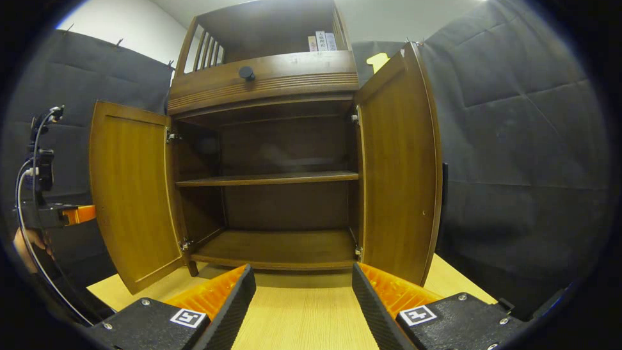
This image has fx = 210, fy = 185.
Point <279, 286> nearer to the lens than point <269, 171>? (Y/N)
Y

Give a pixel on the pale wood-grain tabletop, and its distance along the optical axis in meters.
<301, 329>, 0.272 metres

Point to the shoe cabinet, then give the depth in meters.
<276, 77>, 0.361 metres

Find the real distance, not the image one, between point <313, 210> and point <151, 89>.
I'd say 0.891 metres.

